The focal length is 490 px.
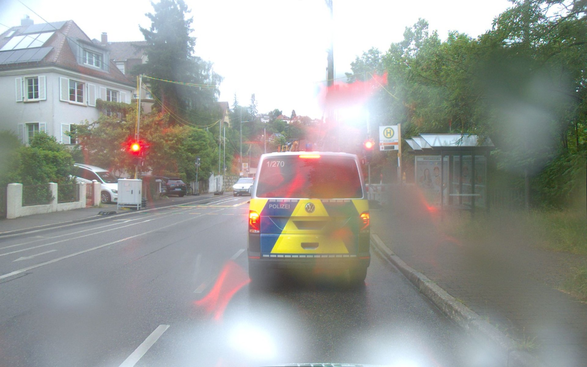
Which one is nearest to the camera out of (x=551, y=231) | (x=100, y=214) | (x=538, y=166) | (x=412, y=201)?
(x=551, y=231)

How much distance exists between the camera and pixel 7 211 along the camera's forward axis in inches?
673

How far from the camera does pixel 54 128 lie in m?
33.6

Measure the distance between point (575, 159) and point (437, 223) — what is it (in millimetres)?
7543

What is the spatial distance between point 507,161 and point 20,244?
15.9m

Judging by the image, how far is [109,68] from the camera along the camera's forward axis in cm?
3910

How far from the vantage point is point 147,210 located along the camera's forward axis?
889 inches

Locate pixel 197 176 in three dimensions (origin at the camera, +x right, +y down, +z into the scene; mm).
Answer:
(-8202, -314, 40180)

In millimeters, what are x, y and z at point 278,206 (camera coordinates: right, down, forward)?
(-286, 354, 7034)

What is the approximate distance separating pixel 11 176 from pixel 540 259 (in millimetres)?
16565

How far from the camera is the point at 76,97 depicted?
35.7 meters

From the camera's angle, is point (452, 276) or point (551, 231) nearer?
point (452, 276)

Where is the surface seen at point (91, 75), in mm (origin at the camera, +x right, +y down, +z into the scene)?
(-15259, -7380, 36397)

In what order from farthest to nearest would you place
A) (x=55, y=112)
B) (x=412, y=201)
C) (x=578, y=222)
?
(x=55, y=112), (x=412, y=201), (x=578, y=222)

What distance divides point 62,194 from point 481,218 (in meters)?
16.3

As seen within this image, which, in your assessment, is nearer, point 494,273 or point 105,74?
point 494,273

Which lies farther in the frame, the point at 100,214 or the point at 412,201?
the point at 412,201

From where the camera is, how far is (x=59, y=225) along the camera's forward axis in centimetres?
1542

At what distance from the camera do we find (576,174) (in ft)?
53.8

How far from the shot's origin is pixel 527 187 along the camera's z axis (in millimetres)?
19680

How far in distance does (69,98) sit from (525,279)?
34447mm

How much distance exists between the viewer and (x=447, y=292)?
20.5 ft

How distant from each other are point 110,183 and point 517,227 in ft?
69.4
